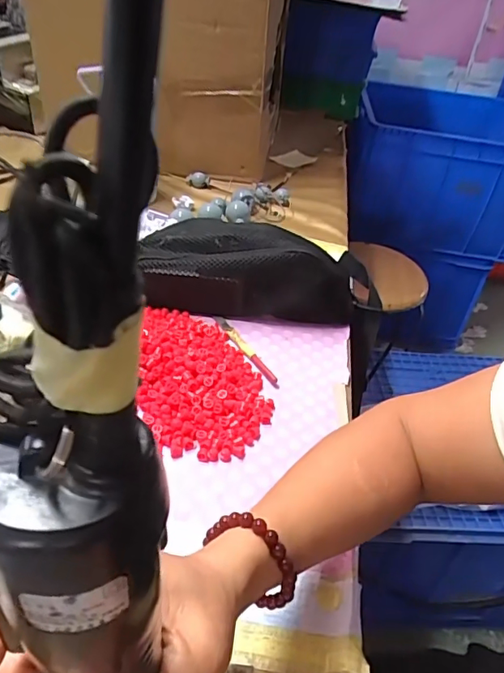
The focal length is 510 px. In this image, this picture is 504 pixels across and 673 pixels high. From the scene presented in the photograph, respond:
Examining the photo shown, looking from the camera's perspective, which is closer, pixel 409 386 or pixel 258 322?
pixel 258 322

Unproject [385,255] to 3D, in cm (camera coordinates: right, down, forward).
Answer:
(39.6, -24.2, 151.3)

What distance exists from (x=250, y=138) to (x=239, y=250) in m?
0.467

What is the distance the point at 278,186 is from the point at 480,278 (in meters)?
1.161

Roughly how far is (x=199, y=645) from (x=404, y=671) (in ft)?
1.079

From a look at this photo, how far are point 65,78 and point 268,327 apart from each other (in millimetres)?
719

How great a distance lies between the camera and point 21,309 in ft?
1.668

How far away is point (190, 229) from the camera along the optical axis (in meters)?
0.621

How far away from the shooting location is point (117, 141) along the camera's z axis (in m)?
0.067

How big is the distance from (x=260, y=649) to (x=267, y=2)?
1.023m

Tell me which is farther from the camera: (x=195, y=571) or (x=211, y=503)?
(x=211, y=503)

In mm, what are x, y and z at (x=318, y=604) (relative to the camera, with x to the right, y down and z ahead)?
(46, 187, 356)

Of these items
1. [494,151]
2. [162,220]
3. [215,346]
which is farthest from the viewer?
[494,151]

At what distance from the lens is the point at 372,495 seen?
314 millimetres

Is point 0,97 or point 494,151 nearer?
point 0,97

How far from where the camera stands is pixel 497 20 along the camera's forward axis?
5.918 feet

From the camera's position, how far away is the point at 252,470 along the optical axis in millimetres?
437

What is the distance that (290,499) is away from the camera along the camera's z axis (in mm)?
291

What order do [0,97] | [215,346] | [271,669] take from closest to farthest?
1. [271,669]
2. [215,346]
3. [0,97]

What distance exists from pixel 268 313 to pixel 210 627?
435 millimetres

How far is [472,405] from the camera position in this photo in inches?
12.42

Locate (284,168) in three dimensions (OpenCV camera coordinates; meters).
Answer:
(0.067, -0.354, 1.071)

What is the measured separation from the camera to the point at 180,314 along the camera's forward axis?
0.590 metres
